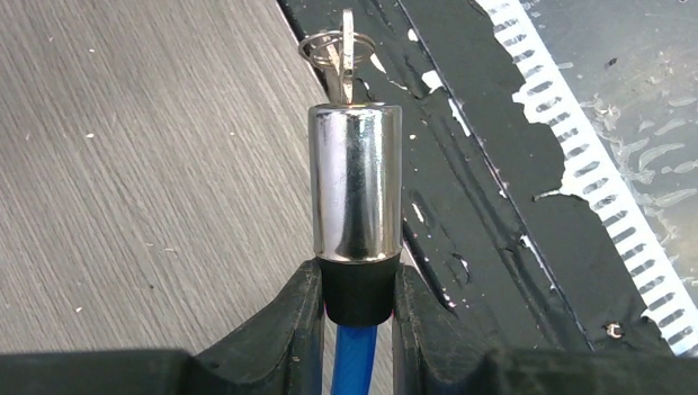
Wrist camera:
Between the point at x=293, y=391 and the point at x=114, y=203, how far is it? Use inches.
~8.7 in
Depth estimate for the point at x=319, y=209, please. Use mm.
~125 mm
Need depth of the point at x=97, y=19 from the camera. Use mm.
~285 mm
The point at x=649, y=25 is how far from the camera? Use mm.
~295 mm
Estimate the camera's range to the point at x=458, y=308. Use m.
~0.268 m
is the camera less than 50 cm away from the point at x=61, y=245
yes
